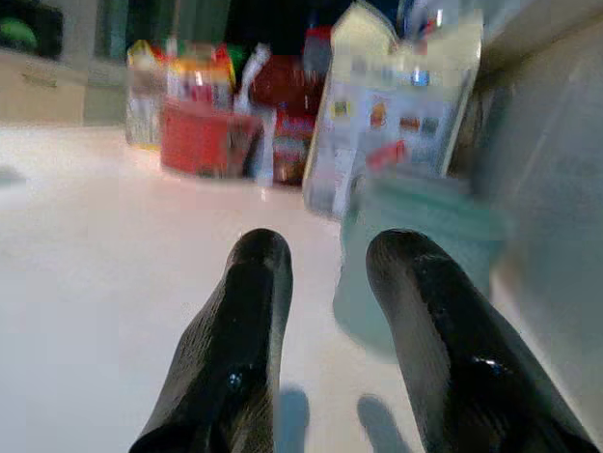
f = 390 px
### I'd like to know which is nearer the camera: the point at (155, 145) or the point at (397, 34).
point at (397, 34)

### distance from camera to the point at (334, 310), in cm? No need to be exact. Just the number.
23

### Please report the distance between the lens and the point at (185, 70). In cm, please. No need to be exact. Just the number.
55

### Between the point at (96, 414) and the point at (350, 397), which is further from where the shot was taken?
point at (350, 397)

